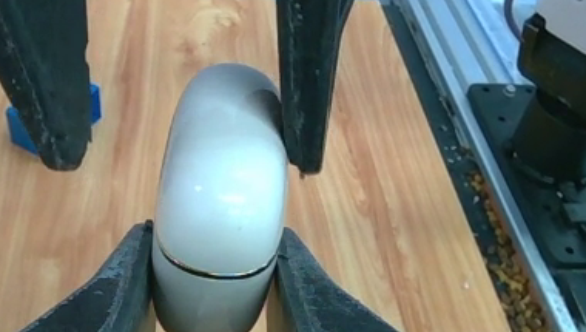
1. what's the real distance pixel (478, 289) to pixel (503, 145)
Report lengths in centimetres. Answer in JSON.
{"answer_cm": 14.8}
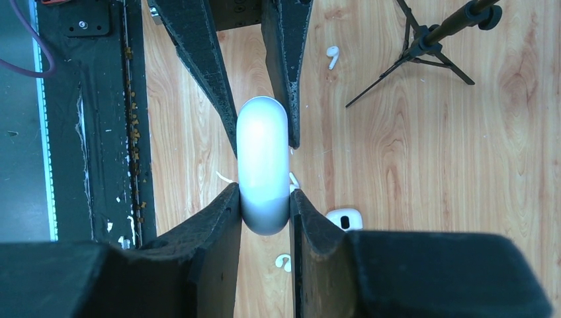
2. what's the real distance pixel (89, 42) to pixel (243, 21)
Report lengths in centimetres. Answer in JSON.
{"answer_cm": 38.2}
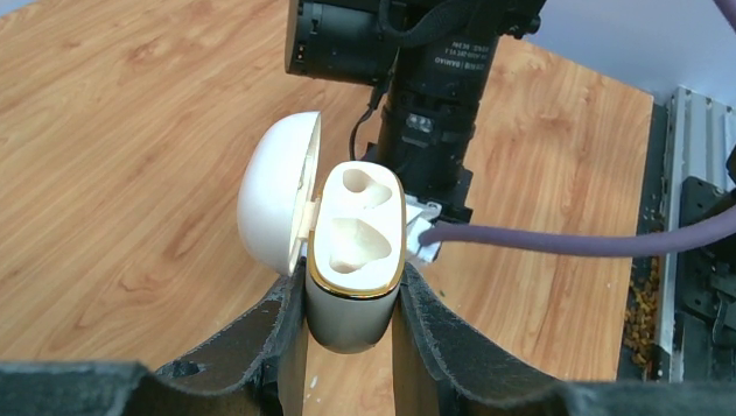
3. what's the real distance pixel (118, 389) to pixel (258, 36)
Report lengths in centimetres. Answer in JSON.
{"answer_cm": 62.3}
